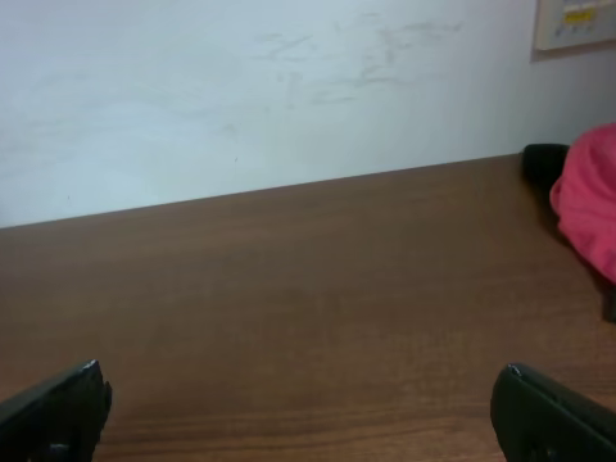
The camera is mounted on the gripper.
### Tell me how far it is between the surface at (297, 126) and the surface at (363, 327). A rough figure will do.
The distance separating the surface at (297, 126) and the surface at (363, 327) is roughly 13 in.

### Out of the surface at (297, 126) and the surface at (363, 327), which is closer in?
Comparing the surface at (297, 126) with the surface at (363, 327), the nearer to the camera is the surface at (363, 327).

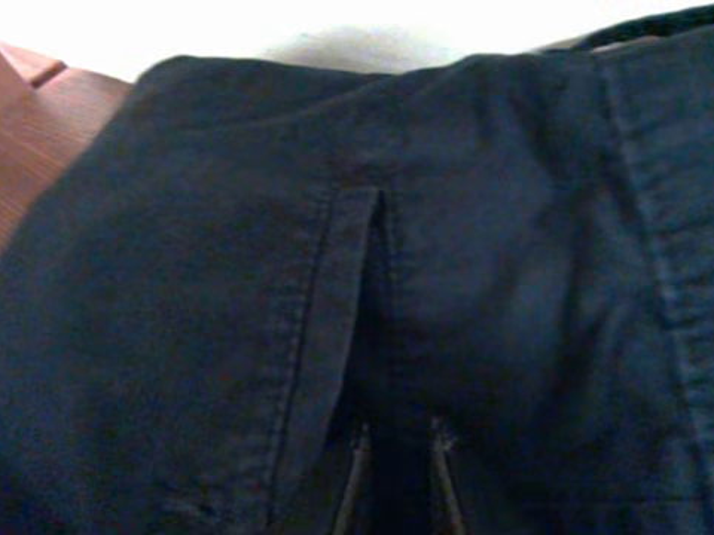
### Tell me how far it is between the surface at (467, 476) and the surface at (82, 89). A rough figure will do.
The distance separating the surface at (467, 476) and the surface at (82, 89) is roughly 13 in.

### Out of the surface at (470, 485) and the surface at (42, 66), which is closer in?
Comparing the surface at (470, 485) with the surface at (42, 66), the nearer to the camera is the surface at (470, 485).

